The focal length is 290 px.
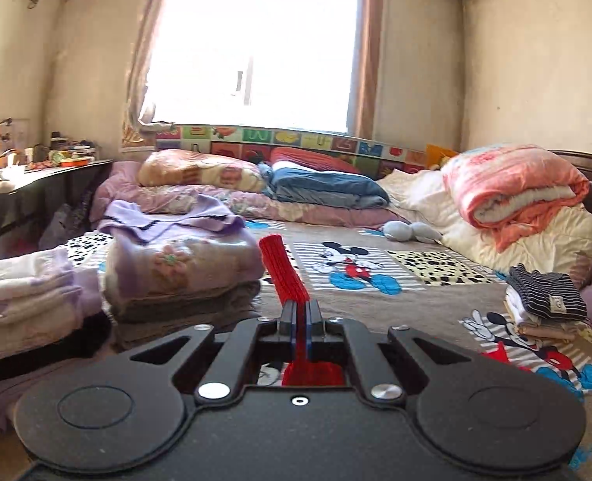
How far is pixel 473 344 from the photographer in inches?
18.28

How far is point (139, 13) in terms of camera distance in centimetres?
117.2

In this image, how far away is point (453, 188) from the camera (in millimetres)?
1079

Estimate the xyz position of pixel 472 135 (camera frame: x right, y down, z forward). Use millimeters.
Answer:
(1216, -729, 1649)

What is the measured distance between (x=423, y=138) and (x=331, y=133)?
0.629m

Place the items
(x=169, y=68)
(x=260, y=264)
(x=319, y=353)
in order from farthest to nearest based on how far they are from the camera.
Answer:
1. (x=169, y=68)
2. (x=260, y=264)
3. (x=319, y=353)

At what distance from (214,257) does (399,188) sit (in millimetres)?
1380

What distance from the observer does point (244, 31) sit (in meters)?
1.425

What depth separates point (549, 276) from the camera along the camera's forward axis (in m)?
0.543

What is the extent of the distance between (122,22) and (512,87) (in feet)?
8.108

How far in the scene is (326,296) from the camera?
0.627m

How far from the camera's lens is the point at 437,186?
131.1 centimetres

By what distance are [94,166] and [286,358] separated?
1.805m

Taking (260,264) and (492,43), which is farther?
(492,43)

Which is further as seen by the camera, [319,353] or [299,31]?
[299,31]

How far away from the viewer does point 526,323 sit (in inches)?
18.67

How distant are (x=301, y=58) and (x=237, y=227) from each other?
1.585 meters

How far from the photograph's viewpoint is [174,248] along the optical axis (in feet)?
1.137

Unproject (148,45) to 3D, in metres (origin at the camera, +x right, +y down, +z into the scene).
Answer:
(-0.818, -1.072, 1.181)

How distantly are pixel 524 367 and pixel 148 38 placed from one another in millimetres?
2006

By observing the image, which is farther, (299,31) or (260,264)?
(299,31)

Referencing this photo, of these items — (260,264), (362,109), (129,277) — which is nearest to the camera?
(129,277)

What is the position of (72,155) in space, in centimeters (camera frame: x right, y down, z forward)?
(-118.5, -44.5, 115.0)
